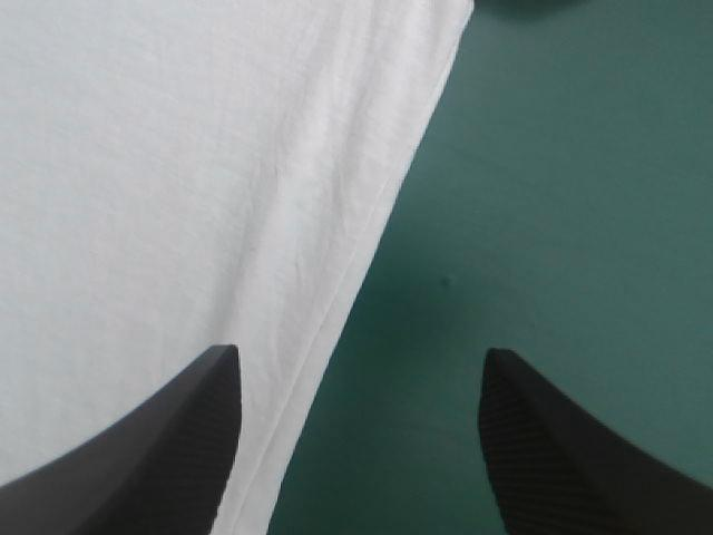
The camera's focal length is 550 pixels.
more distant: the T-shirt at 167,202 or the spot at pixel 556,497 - The T-shirt at 167,202.
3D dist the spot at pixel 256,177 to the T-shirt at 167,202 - 36 millimetres.
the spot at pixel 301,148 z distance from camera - 216 millimetres.
